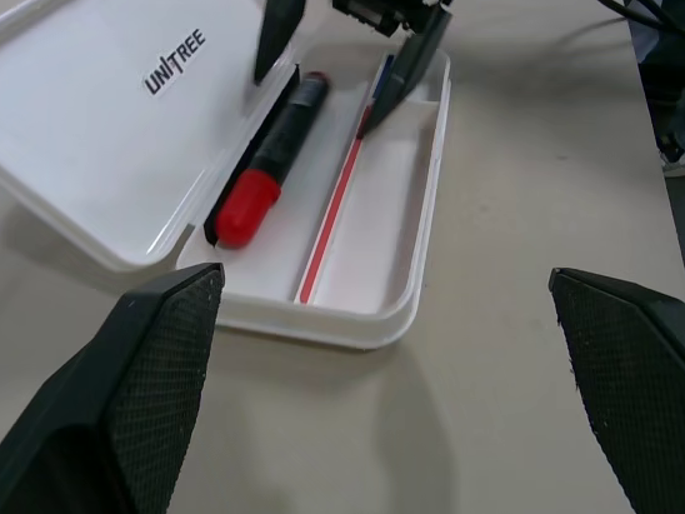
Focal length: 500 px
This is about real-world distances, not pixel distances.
The estimated distance from the spot at (x=388, y=19) to the spot at (x=60, y=166) is 164 mm.
For the spot at (x=198, y=389) versus the spot at (x=60, y=166), the deeper object is the spot at (x=60, y=166).
The spot at (x=381, y=403) and the spot at (x=279, y=255) are 72 mm apart.
Measured from the camera, the spot at (x=388, y=19) is 240 mm away.
A straight line from the spot at (x=314, y=460) to the spot at (x=198, y=389) would be 70 mm long.
Relative to the camera, the spot at (x=129, y=61) sits at a depth of 194 mm.
When the spot at (x=279, y=255) and the spot at (x=381, y=403) are compared by distance to the camera, the closer is the spot at (x=381, y=403).
